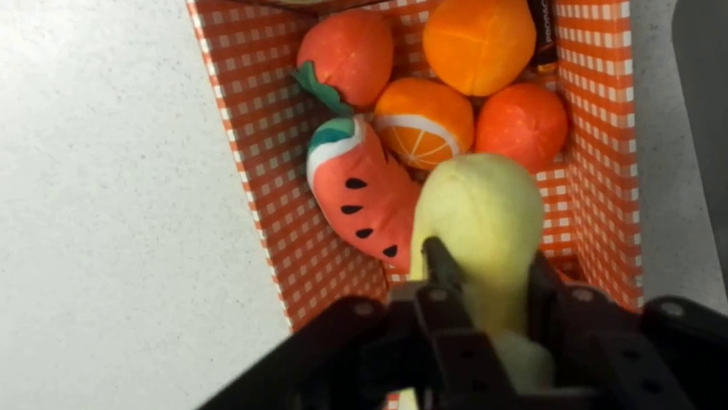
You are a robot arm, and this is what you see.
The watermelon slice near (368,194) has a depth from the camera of 11 inches.
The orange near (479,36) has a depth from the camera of 10 inches.
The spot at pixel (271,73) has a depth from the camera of 11 inches.
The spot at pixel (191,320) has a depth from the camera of 18 inches.
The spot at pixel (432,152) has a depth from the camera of 11 inches.
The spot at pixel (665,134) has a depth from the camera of 12 inches.
